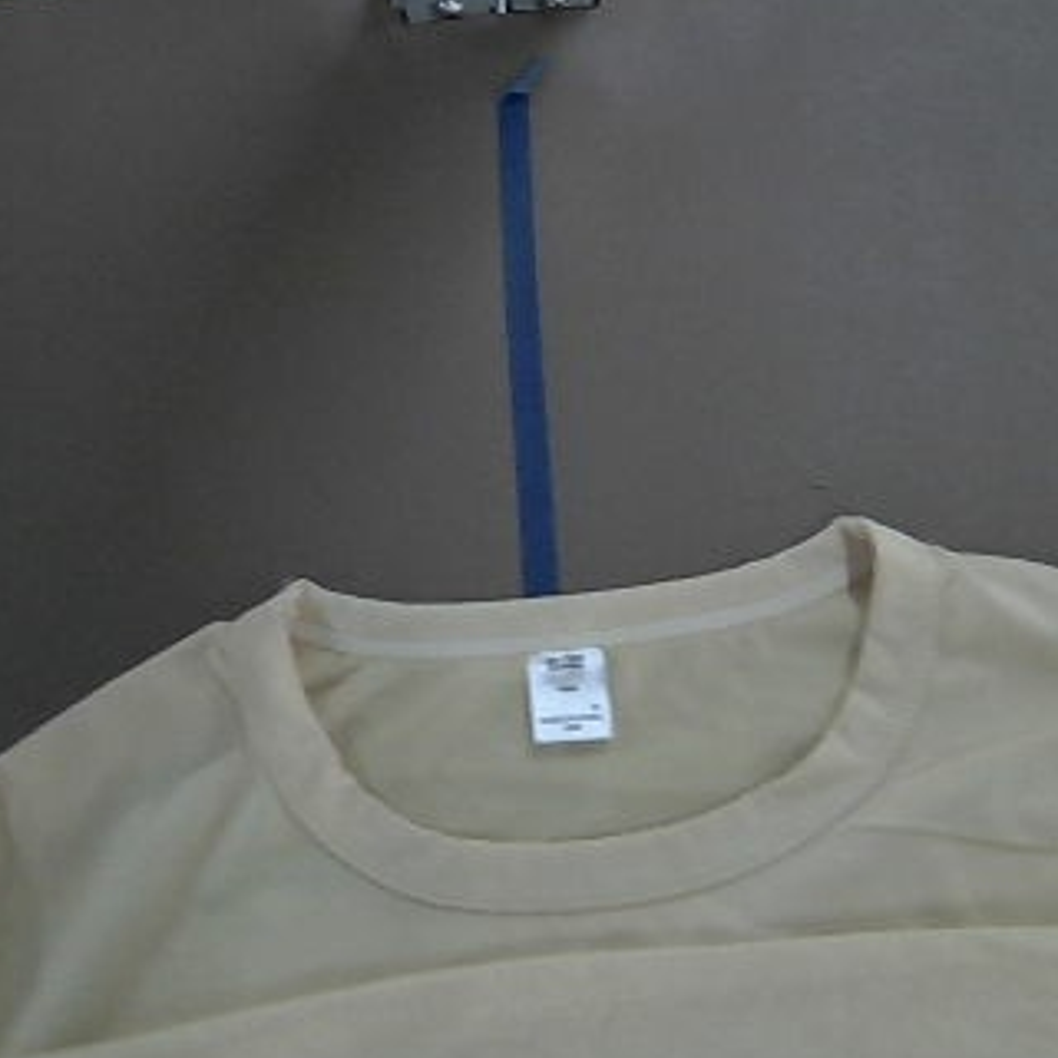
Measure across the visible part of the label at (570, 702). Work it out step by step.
True size ≈ 2.5 cm
Opposite edges: (567, 649), (573, 742)
Apparent size = √((573 - 567)² + (742 - 649)²) = 93 px
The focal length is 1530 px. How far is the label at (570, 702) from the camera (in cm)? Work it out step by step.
Depth = focal length × true size / apparent size = 1530 × 2.5 / 93 = 41.1 cm
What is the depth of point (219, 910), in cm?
40.2
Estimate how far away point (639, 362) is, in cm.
44.6
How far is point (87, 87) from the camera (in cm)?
49.6
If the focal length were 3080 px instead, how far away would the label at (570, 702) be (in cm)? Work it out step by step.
Depth = focal length × true size / apparent size = 3080 × 2.5 / 93 = 82.8 cm
